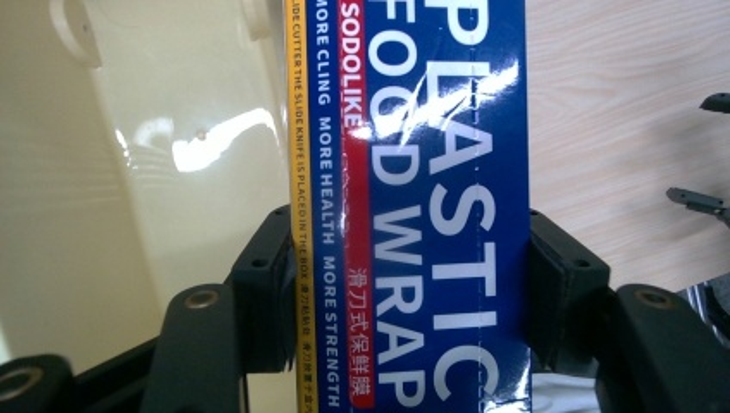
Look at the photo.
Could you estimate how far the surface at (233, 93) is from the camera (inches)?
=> 12.5
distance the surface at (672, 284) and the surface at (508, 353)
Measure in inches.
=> 18.9
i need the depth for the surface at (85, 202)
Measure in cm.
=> 24.6
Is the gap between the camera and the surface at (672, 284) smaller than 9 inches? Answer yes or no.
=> No
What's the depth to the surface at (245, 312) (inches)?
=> 2.8
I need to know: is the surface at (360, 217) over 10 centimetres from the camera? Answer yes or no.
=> No
